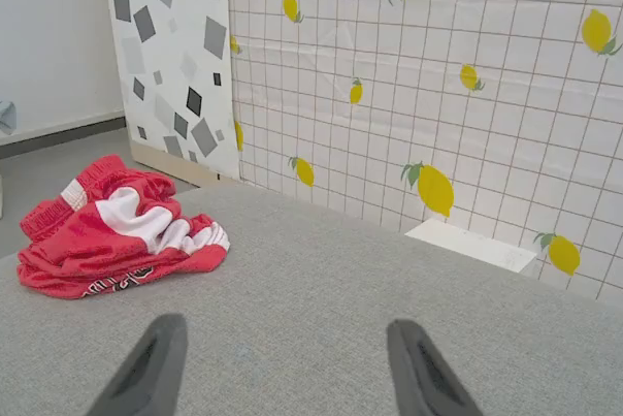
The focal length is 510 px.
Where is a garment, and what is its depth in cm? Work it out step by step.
Location: (112, 240)
Opposite edges: (101, 158), (129, 287)
Size in pixels = √((129 - 101)² + (287 - 158)²) = 132 px
True size ≈ 11.2 cm
Distance from the camera = focal length × true size / size in pixels = 510 × 11.2 / 132 = 43.3 cm
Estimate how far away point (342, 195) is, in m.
1.170
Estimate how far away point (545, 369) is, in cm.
32.8
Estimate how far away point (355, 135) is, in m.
1.084
